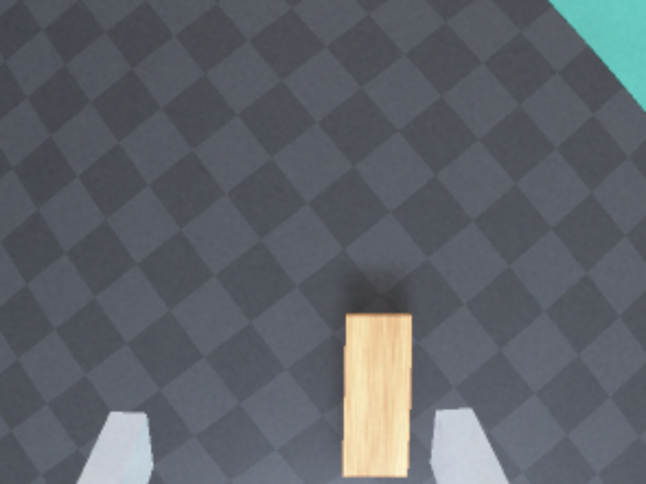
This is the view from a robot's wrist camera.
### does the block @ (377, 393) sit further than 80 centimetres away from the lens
no

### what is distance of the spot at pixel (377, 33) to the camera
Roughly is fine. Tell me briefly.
36 centimetres from the camera.

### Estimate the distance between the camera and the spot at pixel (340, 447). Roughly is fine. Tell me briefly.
The camera is 34 centimetres from the spot at pixel (340, 447).

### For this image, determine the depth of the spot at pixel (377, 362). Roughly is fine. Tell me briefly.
About 32 centimetres from the camera.

